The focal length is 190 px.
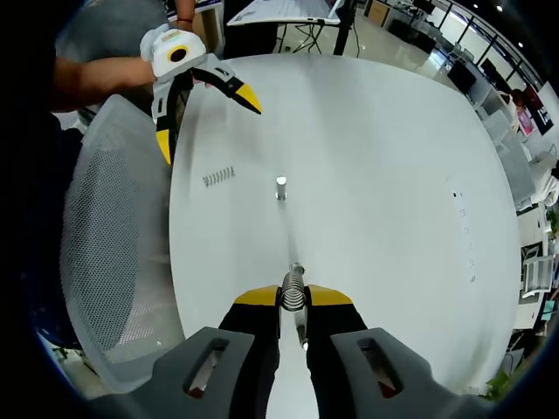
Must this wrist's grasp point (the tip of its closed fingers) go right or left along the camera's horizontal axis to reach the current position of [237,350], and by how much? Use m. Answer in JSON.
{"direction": "left", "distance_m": 0.021}

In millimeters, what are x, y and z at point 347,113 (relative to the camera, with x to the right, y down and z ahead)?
(127, -194, 340)

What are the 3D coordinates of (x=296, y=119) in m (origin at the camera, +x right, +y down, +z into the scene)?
(0.019, -0.167, 0.327)

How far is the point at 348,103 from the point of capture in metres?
0.351

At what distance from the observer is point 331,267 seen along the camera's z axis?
250 millimetres

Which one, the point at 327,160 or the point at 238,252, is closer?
the point at 238,252

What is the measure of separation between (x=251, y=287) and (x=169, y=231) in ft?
0.602

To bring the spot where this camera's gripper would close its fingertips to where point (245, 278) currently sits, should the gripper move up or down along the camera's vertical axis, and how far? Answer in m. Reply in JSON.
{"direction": "down", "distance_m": 0.039}

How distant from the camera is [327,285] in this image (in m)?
0.243

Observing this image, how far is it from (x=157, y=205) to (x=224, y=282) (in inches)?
7.30

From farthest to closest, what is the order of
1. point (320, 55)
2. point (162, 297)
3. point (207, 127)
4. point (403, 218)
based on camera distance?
1. point (320, 55)
2. point (207, 127)
3. point (403, 218)
4. point (162, 297)

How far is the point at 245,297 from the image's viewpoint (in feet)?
0.301

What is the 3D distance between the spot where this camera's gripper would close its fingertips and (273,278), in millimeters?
126

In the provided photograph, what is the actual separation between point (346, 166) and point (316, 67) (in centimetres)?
32.1

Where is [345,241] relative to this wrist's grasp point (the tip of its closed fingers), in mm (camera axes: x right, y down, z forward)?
(83, -9, 136)

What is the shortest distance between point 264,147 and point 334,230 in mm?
180

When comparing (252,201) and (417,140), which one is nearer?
(252,201)

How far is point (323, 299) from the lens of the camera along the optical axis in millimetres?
85

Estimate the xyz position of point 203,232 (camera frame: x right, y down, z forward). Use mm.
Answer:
(-125, 40, 258)

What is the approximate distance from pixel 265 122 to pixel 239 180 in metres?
0.126

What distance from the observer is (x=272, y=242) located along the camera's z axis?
0.258 metres

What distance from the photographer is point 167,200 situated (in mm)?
292

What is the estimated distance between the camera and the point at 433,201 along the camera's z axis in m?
0.291

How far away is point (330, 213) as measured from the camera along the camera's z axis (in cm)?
27.4

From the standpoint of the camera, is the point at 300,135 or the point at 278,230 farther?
the point at 300,135

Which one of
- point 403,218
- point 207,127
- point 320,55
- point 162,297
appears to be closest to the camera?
point 162,297

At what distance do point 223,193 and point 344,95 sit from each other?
0.342 m
